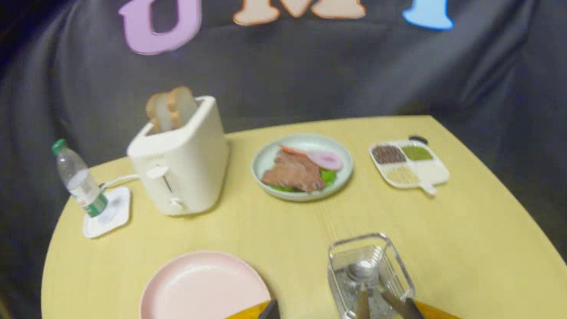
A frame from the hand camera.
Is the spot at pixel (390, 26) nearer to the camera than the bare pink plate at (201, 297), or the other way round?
the bare pink plate at (201, 297)
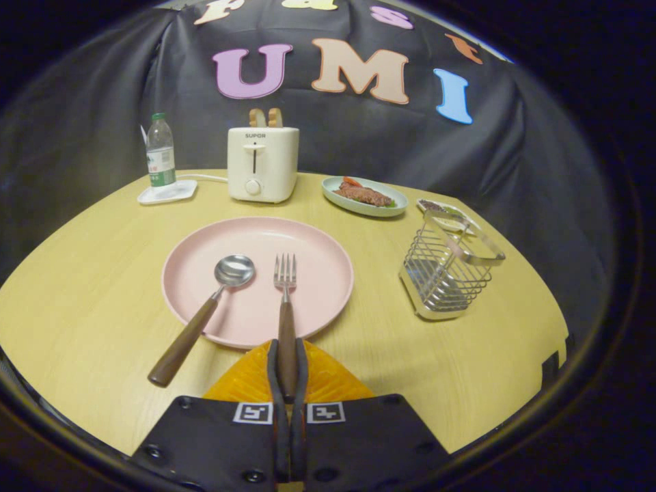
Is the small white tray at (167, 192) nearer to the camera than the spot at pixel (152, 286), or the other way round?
the spot at pixel (152, 286)
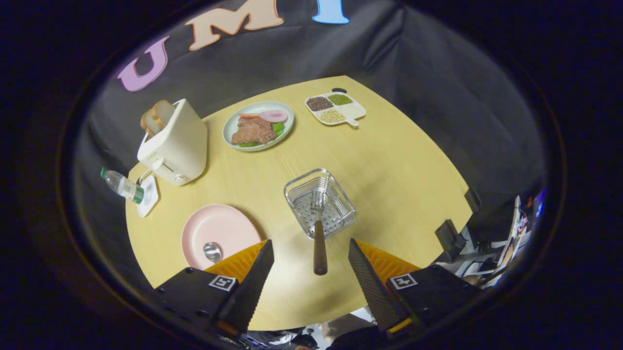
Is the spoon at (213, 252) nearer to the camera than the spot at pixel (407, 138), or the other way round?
the spoon at (213, 252)
